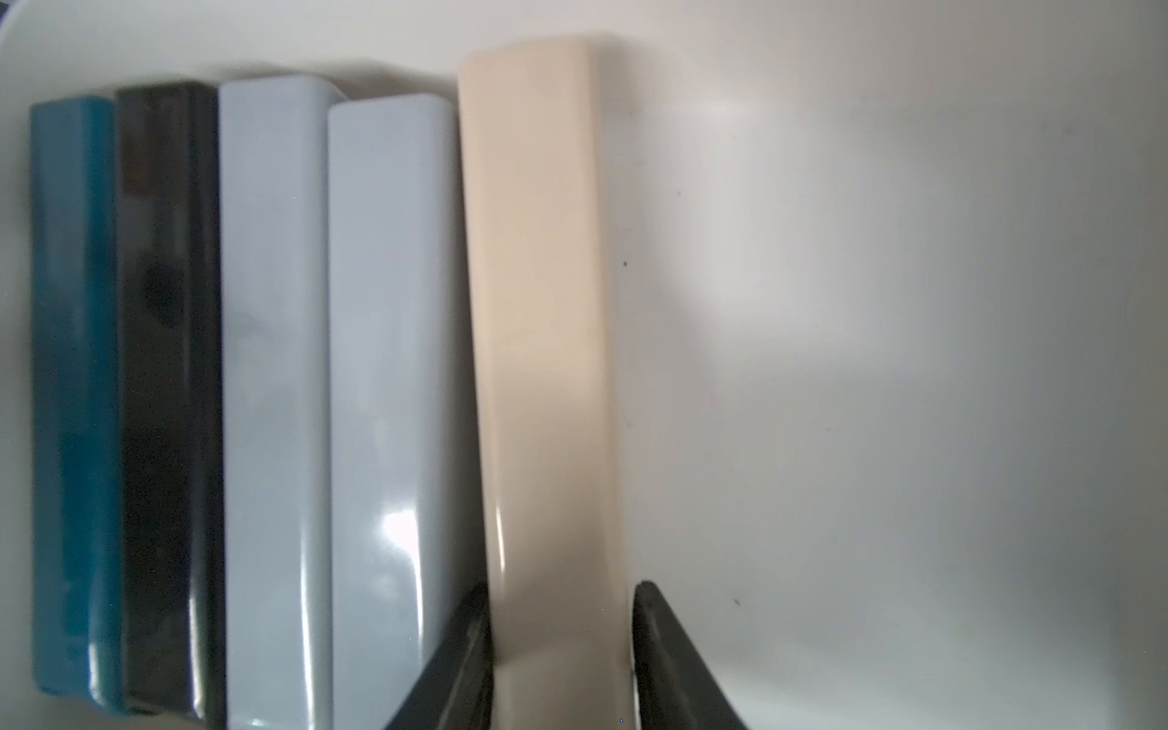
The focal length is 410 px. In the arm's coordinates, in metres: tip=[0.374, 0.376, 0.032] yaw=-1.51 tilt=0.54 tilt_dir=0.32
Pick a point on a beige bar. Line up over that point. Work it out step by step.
Beige bar: pixel (525, 87)
Spot straight below the gripper: (573, 602)
Gap right in the image ~ -0.006 m
Gap up in the image ~ 0.098 m
Image right, in the arm's axes = (cos(yaw), sin(yaw)) = (cos(-1.51), sin(-1.51)) = (0.061, -0.998)
Image up, in the arm's axes = (-sin(yaw), cos(yaw)) = (0.998, 0.061)
Move = gap right * image right + gap up * image up = -0.006 * (0.061, -0.998) + 0.098 * (0.998, 0.061) = (0.097, 0.012) m
New position = tip + move = (0.374, 0.376) + (0.097, 0.012) = (0.471, 0.388) m
Distance to move = sqrt(0.097**2 + 0.012**2) = 0.098 m
Lined up to begin with (within 0.02 m)? 0.098 >= 0.02, so no
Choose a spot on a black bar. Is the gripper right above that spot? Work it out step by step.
Black bar: pixel (168, 117)
Spot straight below the gripper: (573, 602)
Gap right in the image ~ -0.086 m
Gap up in the image ~ 0.100 m
Image right, in the arm's axes = (cos(yaw), sin(yaw)) = (cos(-1.51), sin(-1.51)) = (0.061, -0.998)
Image up, in the arm's axes = (-sin(yaw), cos(yaw)) = (0.998, 0.061)
Move = gap right * image right + gap up * image up = -0.086 * (0.061, -0.998) + 0.100 * (0.998, 0.061) = (0.095, 0.092) m
New position = tip + move = (0.374, 0.376) + (0.095, 0.092) = (0.469, 0.468) m
Distance to move = sqrt(0.095**2 + 0.092**2) = 0.132 m
Lined up (within 0.02 m)? 0.132 >= 0.02, so no
